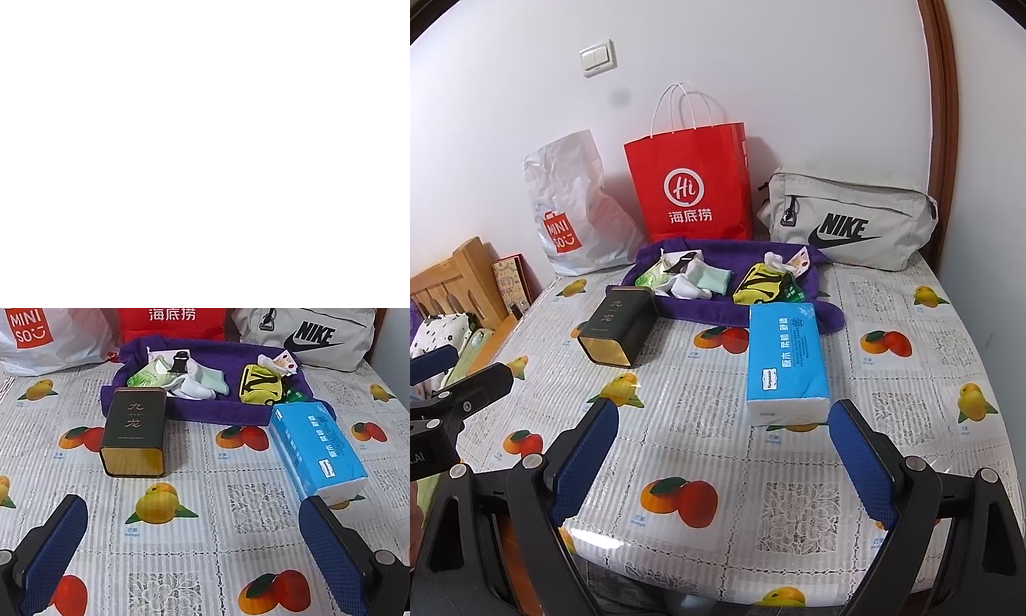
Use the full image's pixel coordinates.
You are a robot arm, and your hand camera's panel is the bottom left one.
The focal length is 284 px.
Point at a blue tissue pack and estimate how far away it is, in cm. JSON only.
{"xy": [318, 450], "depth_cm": 34.4}
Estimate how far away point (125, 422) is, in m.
0.36
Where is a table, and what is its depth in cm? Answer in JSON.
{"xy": [179, 561], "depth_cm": 29.0}
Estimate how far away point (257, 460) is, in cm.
40.7
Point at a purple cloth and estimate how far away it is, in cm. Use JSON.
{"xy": [212, 413], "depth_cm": 44.7}
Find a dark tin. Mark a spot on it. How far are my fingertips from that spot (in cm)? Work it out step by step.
Where the fingertips would meet: at (193, 494), depth ≈ 13.1 cm
Dark tin: at (136, 431), depth ≈ 35.0 cm
Ahead = object depth − fingertip depth = 35.0 − 13.1 = 21.9 cm
Right of the fingertips ≈ -7.1 cm
Down from the fingertips ≈ -2.0 cm
Straight-line distance = √(ahead² + right² + down²) = √(21.9² + (-7.1)² + (-2.0)²) = 23.1 cm
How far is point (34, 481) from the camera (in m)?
0.35
